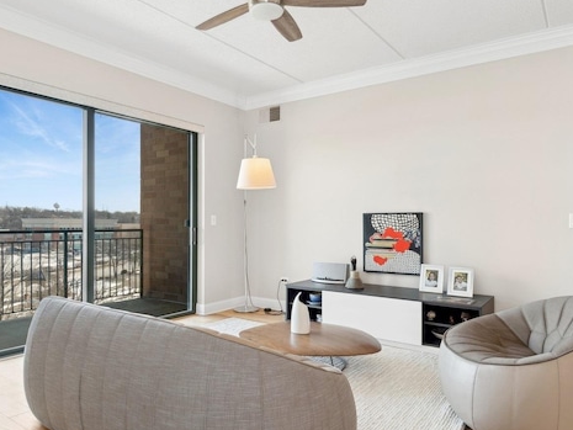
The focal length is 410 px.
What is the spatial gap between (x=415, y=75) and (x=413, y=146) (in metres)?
0.70

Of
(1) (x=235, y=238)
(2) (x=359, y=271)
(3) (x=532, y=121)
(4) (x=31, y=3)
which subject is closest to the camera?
(4) (x=31, y=3)

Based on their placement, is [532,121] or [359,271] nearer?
[532,121]

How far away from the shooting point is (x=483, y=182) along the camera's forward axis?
12.4 ft

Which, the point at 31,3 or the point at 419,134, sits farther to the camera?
the point at 419,134

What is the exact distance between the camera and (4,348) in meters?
3.44

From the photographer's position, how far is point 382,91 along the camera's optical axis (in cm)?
434

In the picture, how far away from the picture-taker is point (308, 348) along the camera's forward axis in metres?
2.58

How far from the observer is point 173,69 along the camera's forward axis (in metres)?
4.33

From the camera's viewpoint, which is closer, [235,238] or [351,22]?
[351,22]

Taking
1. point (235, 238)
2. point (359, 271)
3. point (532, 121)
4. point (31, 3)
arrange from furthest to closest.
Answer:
point (235, 238)
point (359, 271)
point (532, 121)
point (31, 3)

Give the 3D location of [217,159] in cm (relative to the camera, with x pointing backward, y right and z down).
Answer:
(-500, -84, -68)

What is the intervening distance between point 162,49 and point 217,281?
2626 millimetres

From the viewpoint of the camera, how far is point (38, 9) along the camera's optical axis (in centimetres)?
309

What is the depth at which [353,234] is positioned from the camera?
4478mm

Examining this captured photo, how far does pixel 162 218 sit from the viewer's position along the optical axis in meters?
4.73

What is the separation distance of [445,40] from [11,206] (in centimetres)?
417

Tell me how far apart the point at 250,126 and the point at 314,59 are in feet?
4.98

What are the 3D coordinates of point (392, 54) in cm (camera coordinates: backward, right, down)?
(-394, 101, -153)

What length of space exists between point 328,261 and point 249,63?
7.52 feet

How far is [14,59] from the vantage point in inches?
125

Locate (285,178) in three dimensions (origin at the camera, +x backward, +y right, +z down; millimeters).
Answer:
(-5022, -14, -452)

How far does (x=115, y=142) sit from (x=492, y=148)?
364 centimetres
